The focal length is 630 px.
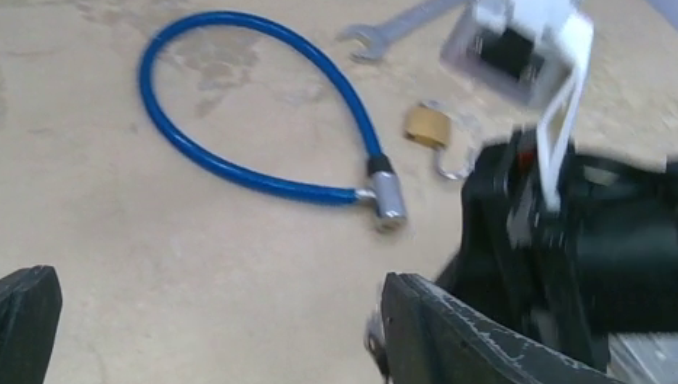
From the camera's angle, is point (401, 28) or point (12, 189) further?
point (401, 28)

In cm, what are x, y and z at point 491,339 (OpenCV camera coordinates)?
(2.3, 2.3, 10.2)

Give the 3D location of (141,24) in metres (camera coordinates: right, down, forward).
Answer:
(-0.175, -0.148, 0.531)

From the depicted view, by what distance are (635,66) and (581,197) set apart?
53.3 cm

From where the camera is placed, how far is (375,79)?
58.0cm

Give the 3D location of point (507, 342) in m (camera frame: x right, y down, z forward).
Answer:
(0.026, 0.024, 0.103)

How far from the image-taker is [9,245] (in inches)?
15.50

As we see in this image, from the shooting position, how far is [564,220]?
22.2cm

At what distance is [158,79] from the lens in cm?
50.6

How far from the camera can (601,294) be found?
0.232m

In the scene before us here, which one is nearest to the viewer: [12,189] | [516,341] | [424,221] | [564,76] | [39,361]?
[516,341]

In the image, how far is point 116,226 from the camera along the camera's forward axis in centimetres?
42.6

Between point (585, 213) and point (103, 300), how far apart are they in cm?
29.7

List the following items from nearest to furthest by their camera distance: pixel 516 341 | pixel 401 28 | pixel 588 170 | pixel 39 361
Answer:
pixel 516 341, pixel 39 361, pixel 588 170, pixel 401 28

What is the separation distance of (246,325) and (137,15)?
0.975ft

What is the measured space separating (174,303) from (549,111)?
11.12 inches

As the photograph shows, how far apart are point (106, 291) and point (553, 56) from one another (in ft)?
1.026

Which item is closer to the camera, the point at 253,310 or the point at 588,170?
the point at 588,170

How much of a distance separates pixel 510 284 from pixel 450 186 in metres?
0.296

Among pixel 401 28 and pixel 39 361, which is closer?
pixel 39 361

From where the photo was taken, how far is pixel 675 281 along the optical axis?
223 millimetres

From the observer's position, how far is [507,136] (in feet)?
1.943

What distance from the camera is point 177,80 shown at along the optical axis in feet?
1.675
